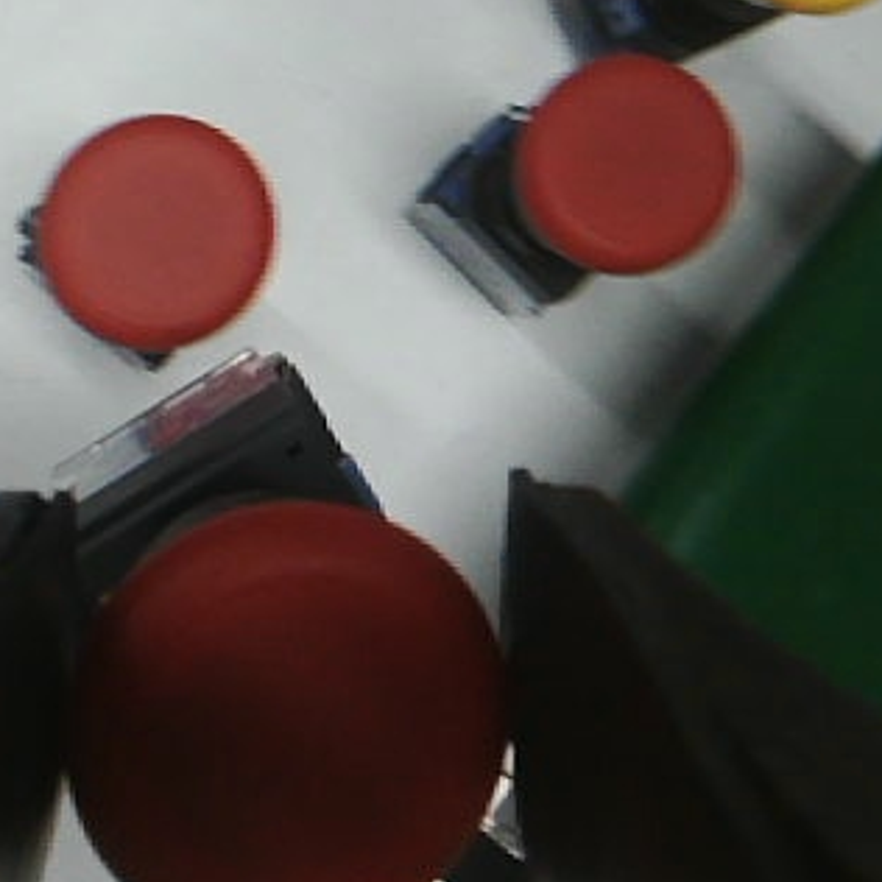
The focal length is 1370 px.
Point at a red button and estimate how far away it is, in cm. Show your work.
Position in the image: (626, 168)
Endpoints: (549, 244), (707, 87)
Apparent size = √((707 - 549)² + (244 - 87)²) = 223 px
True size ≈ 3.8 cm
Depth = focal length · true size / apparent size = 1370 · 3.8 / 223 = 23.3 cm
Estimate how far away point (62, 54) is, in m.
0.290
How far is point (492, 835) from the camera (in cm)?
22.1
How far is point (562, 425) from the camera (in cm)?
30.2
